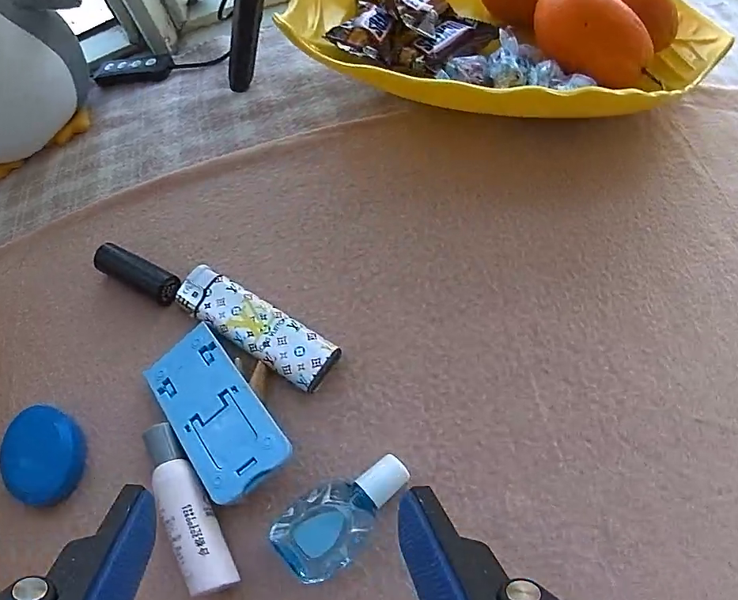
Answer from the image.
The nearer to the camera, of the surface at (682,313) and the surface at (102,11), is the surface at (682,313).
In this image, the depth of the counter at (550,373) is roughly 20 centimeters.
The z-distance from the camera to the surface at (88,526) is 18 centimeters.
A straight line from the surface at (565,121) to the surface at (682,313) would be 13 centimeters long.
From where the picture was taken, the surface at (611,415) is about 19 centimeters away.
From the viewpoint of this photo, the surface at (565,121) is 26 centimeters away.
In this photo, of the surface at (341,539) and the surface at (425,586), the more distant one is the surface at (341,539).
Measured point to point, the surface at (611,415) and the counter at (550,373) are 3 centimeters apart.
